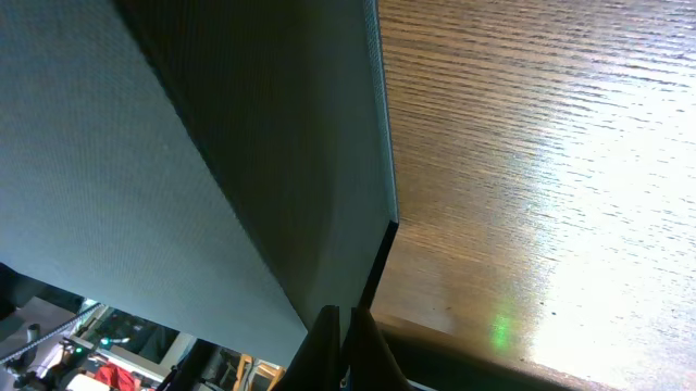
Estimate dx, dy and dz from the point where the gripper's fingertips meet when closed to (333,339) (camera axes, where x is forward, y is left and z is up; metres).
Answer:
(-0.022, 0.002, 0.005)

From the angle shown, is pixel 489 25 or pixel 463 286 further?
pixel 463 286

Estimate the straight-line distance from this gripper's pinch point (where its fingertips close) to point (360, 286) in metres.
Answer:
0.05

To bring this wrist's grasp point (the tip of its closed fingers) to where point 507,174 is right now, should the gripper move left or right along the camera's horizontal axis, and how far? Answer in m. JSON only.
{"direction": "right", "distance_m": 0.064}

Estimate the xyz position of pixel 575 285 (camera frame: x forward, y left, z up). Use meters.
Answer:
(0.170, -0.112, -0.044)

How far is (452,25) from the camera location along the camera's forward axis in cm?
10.6

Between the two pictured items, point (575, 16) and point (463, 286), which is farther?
point (463, 286)

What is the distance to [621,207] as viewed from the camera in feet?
0.43

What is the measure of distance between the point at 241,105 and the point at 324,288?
0.07 metres

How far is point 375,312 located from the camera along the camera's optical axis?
273 mm

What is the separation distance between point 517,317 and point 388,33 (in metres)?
0.18

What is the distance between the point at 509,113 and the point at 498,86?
11 millimetres

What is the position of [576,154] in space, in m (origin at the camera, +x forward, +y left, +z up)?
(0.122, -0.081, 0.014)

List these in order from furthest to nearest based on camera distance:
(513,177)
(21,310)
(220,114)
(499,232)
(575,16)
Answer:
(21,310), (499,232), (513,177), (575,16), (220,114)

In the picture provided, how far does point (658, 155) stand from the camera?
0.367ft

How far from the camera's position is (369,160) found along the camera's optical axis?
134 millimetres

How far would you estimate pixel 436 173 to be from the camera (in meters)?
0.15

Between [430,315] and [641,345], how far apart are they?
0.378ft

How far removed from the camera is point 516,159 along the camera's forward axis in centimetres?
13.2

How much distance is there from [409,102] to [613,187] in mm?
79

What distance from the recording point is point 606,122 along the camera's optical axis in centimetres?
11.0

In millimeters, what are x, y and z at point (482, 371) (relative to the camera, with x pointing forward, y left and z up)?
(284, -111, -144)

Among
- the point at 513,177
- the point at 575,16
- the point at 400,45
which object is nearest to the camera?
the point at 575,16

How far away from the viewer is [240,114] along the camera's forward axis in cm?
6.4

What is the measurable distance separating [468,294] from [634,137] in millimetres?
128

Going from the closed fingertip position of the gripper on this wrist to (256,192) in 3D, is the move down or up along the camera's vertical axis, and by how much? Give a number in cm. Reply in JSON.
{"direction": "up", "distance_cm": 3.5}
